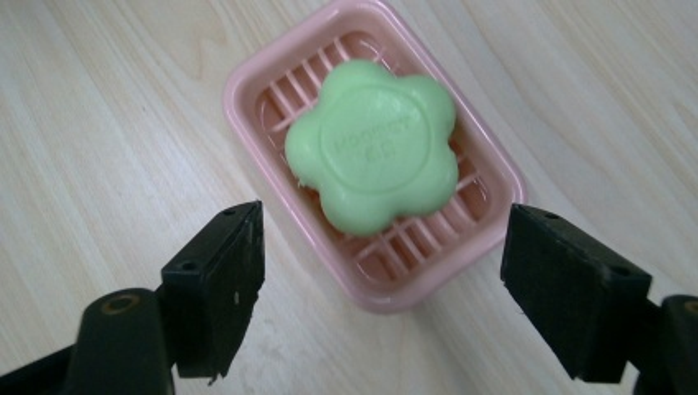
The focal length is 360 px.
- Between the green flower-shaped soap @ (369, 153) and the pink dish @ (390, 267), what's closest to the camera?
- The green flower-shaped soap, it seems.
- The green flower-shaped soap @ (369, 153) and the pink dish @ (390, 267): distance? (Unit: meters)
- Around 0.053 m, point to point.
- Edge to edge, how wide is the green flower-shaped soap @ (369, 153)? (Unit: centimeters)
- Around 5.7 cm across.
